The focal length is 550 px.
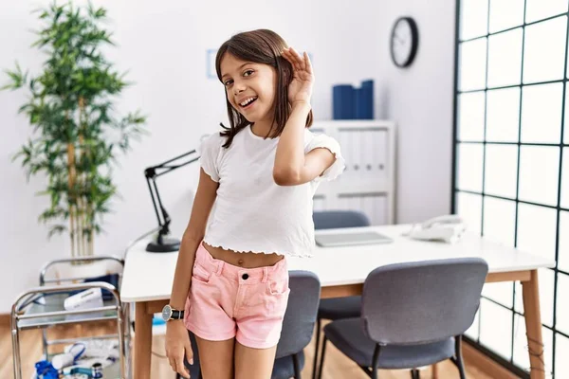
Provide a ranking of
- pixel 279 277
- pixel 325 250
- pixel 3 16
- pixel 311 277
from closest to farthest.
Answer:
pixel 279 277 < pixel 311 277 < pixel 325 250 < pixel 3 16

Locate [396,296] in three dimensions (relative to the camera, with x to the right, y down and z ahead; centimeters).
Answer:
(38, 36, 185)

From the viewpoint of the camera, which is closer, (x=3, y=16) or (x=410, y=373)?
(x=410, y=373)

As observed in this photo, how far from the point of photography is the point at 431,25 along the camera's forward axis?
3322mm

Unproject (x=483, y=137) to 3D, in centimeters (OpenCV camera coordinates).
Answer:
(106, -28, 296)

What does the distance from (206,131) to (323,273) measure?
219 cm

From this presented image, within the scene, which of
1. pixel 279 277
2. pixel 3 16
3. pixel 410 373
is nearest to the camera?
pixel 279 277

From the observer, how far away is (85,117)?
3.54 metres

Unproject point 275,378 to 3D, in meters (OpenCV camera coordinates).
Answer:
(-0.03, 0.64, 1.86)

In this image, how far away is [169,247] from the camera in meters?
2.33

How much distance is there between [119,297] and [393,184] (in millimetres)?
2426

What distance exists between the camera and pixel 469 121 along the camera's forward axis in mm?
3074

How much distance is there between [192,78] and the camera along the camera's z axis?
386 centimetres

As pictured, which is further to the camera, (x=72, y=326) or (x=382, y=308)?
(x=72, y=326)

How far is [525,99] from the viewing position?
261 centimetres

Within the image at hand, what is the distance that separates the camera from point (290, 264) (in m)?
2.07

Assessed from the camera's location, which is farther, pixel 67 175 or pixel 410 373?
pixel 67 175

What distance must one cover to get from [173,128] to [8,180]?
114 cm

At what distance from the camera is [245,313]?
4.32ft

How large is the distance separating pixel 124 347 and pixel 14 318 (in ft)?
1.70

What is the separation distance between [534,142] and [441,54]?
927 mm

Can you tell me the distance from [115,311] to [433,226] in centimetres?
140

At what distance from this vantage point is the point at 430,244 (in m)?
2.39
